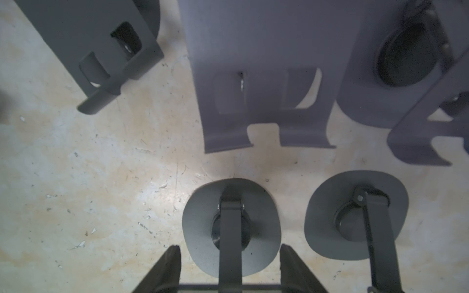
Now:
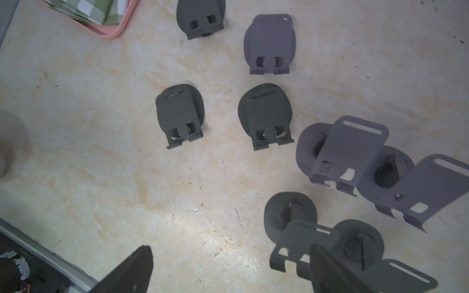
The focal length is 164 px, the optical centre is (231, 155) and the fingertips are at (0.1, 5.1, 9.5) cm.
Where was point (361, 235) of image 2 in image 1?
[362, 198]
